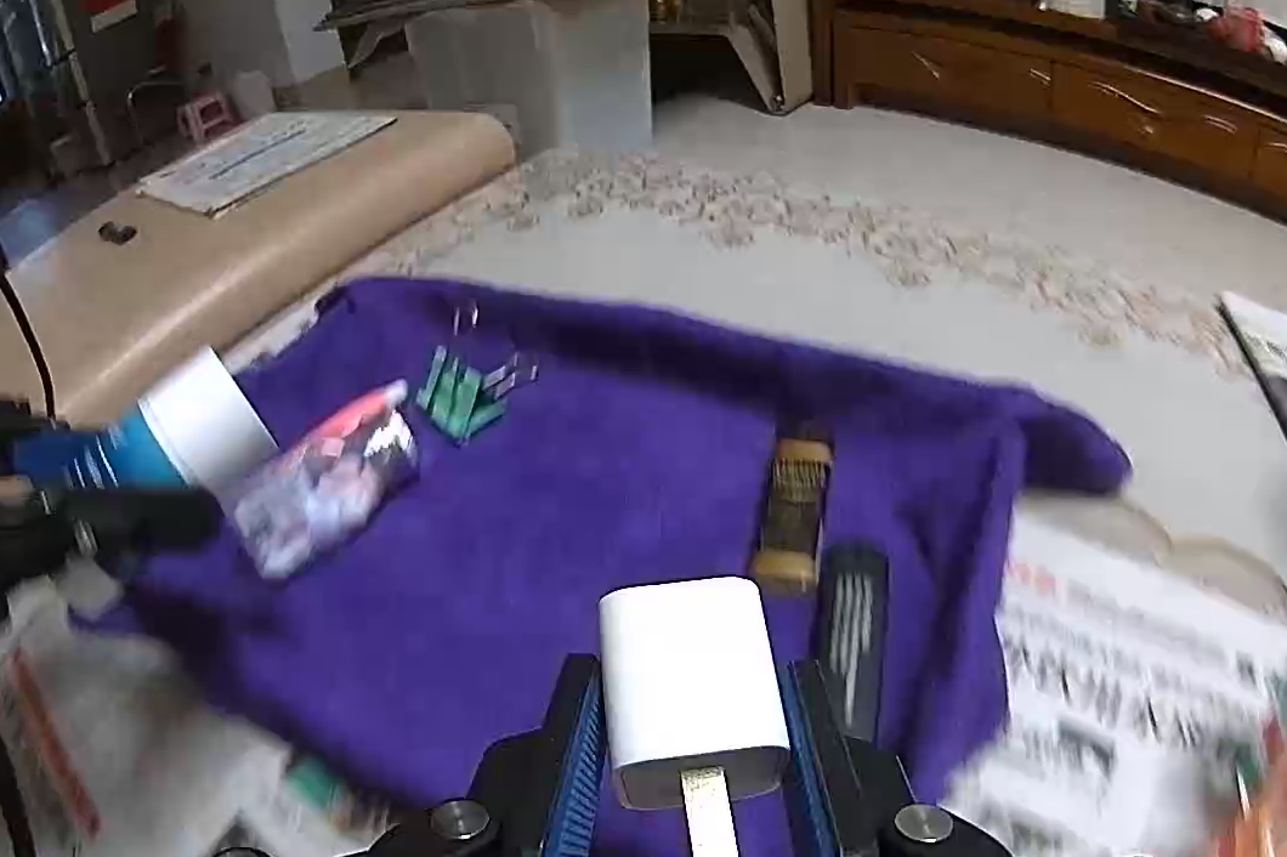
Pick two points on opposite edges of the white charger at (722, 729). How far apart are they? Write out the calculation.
Actual span ≈ 2.4 cm
Edges: (609, 742), (785, 722)
Span in the image = √((785 − 609)² + (742 − 722)²) = 177 px
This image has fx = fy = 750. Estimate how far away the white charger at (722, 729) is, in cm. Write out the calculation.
Depth = focal length × actual span / span in the image = 750 × 2.4 / 177 = 10.2 cm
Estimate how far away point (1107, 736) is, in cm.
19.9
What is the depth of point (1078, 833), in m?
0.18
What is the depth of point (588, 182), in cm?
52.4
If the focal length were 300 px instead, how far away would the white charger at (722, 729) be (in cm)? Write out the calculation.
Depth = focal length × actual span / span in the image = 300 × 2.4 / 177 = 4.1 cm
